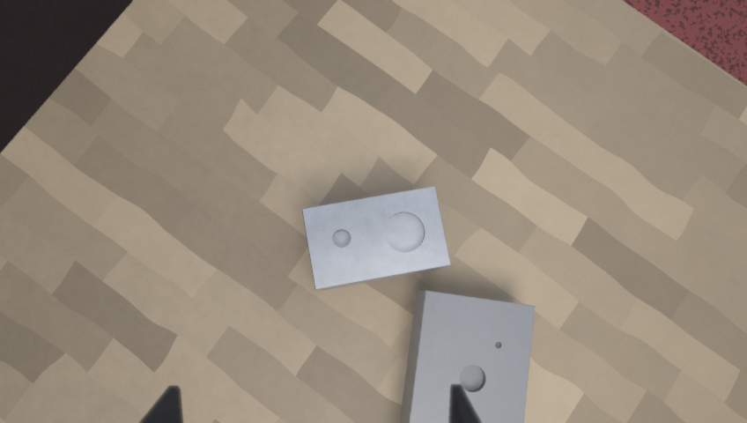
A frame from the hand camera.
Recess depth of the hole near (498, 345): 0.5 cm
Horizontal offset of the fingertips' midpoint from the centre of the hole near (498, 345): 13.2 cm
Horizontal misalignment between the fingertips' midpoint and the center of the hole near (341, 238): 7.4 cm
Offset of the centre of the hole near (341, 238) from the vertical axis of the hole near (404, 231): 4.9 cm
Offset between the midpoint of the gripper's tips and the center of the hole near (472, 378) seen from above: 11.6 cm
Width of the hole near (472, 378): 2.1 cm
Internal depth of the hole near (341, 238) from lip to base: 1.2 cm
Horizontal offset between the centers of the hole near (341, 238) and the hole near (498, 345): 15.0 cm
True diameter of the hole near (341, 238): 1.4 cm
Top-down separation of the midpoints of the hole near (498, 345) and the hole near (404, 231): 11.6 cm
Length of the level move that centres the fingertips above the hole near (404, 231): 9.6 cm
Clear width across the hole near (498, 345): 0.5 cm
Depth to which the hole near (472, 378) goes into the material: 0.9 cm
